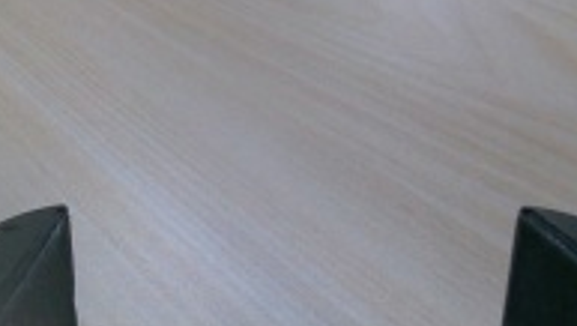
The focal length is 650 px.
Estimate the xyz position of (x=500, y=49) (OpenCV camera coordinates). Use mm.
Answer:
(61, -32, 195)

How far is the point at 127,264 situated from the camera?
0.533 feet

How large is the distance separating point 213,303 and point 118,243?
0.03 metres

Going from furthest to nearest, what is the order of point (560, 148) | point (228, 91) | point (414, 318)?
point (228, 91) → point (560, 148) → point (414, 318)

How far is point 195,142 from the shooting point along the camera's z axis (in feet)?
0.61

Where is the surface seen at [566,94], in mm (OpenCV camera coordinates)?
(74, -18, 183)

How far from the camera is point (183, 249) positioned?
163 millimetres

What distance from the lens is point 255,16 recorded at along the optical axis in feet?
0.71

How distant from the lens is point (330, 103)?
18.9 cm

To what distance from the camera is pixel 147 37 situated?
0.710ft

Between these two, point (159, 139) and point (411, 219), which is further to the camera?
point (159, 139)

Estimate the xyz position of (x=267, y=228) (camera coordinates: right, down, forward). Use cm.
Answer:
(-0.6, 1.7, 16.5)

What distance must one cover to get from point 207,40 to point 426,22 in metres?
0.07

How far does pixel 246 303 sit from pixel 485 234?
59 mm

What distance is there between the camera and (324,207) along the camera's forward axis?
167 millimetres

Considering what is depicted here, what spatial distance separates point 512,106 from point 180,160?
0.09m

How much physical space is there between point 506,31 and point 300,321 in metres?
0.11

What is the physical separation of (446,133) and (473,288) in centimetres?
4.6

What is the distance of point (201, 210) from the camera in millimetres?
170

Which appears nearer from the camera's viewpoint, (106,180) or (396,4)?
(106,180)

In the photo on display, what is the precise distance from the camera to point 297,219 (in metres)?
0.17

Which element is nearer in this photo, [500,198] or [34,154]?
[500,198]

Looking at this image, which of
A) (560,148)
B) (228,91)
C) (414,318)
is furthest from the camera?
(228,91)
